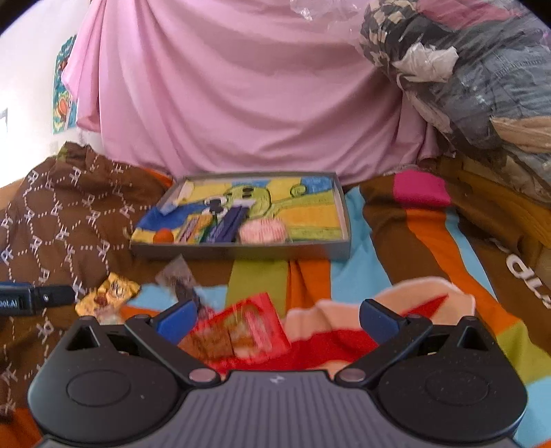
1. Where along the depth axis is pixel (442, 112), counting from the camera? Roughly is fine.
13 in.
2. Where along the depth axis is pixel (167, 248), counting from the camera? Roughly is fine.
14 in.
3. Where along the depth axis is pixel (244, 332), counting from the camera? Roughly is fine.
11 in.
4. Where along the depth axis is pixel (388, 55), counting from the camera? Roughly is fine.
12 in.
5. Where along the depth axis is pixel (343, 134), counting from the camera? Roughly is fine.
21 in.
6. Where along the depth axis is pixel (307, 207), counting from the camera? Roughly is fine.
19 in.
